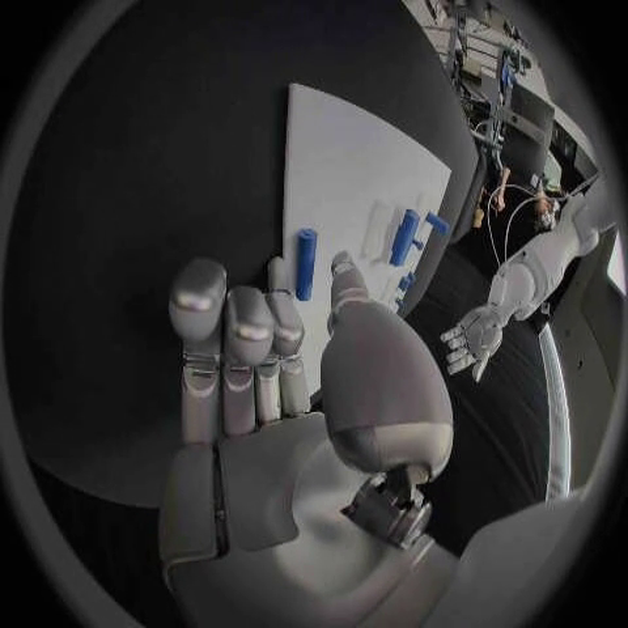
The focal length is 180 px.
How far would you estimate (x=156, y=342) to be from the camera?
0.350ft

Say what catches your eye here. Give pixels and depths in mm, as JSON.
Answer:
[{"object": "pin", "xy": [304, 262], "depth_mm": 139}]

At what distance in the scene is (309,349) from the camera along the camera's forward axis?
0.248 m

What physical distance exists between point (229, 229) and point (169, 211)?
4.1 centimetres

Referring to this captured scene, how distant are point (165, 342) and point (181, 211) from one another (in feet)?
0.279

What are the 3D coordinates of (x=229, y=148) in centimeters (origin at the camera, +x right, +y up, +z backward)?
(-4.7, 7.6, -7.8)

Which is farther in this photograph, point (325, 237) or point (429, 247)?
point (429, 247)

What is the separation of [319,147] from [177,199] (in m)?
0.100

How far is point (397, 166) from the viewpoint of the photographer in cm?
16.6

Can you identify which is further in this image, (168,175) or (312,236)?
(312,236)

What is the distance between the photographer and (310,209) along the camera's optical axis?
0.132m

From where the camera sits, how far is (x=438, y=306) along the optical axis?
123.4 cm

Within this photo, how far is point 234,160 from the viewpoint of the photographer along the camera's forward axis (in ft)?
0.276

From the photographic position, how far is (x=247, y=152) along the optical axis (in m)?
0.086

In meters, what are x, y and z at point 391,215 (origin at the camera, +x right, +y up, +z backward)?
(0.108, 0.104, -0.207)

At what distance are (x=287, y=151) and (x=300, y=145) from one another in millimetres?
10

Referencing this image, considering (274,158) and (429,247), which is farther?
(429,247)

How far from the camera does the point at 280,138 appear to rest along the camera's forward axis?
0.303 feet
